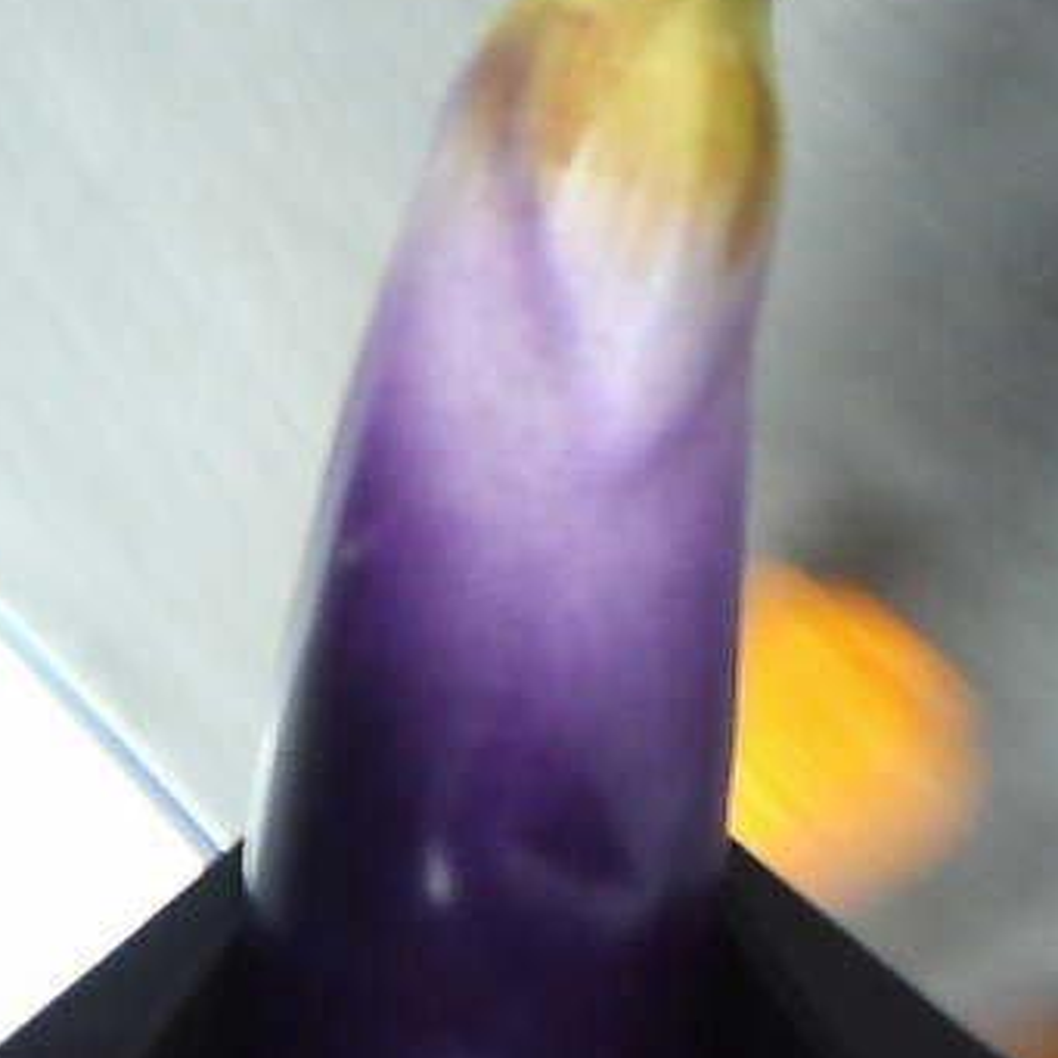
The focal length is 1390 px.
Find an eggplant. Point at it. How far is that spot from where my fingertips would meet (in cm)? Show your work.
Where the fingertips would meet: pixel (482, 881), depth ~ 12.3 cm
Eggplant: pixel (485, 845), depth ~ 8.1 cm
Forward = object depth - fingertip depth = 8.1 - 12.3 = -4.2 cm
Right of the fingertips ~ 0.0 cm
Down from the fingertips ~ -1.2 cm
Straight-line distance = sqrt(forward**2 + right**2 + down**2) = sqrt((-4.2)**2 + 0.0**2 + (-1.2)**2) = 4.4 cm
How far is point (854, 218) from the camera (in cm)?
22.3
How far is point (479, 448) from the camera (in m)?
0.084
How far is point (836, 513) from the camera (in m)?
0.239
